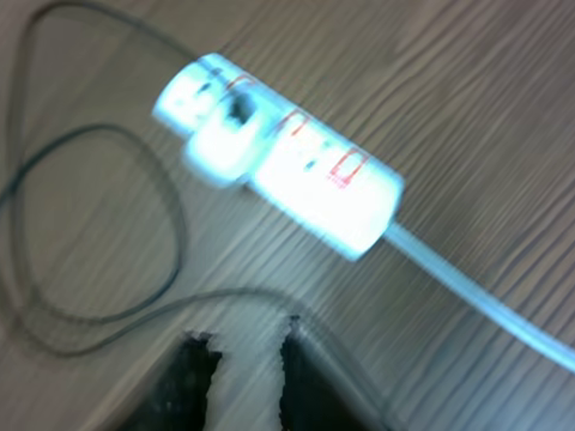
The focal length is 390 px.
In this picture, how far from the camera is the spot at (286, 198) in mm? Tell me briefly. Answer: Depth: 296 mm.
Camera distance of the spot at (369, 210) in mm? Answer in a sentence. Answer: I'd say 283 mm.
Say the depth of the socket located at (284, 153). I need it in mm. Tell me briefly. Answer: 295 mm.
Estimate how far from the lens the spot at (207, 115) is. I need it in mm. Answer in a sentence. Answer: It's 282 mm away.
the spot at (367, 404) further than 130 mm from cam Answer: yes
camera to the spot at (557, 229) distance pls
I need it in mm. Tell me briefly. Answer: Somewhere near 295 mm.
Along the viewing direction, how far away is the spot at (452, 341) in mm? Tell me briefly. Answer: Roughly 293 mm.
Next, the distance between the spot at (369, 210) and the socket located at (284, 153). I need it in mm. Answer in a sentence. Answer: My estimate is 75 mm.
